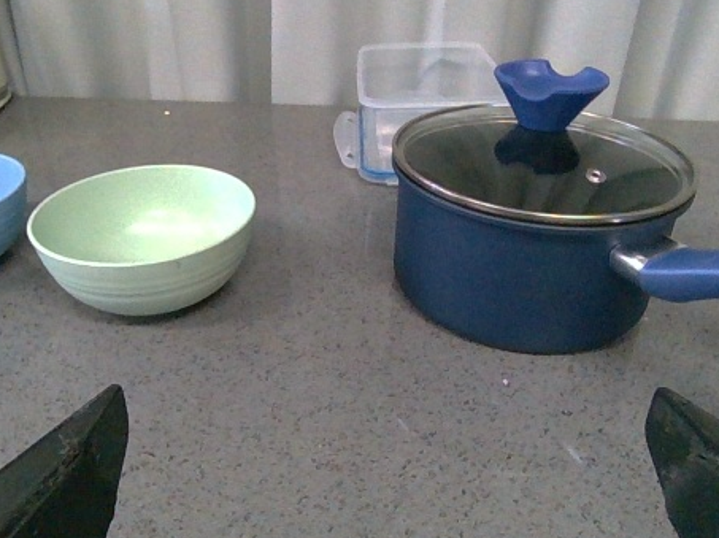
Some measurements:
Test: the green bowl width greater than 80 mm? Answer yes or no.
yes
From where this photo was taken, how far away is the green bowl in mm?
429 mm.
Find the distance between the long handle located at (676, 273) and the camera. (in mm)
Estimated at 276 mm.
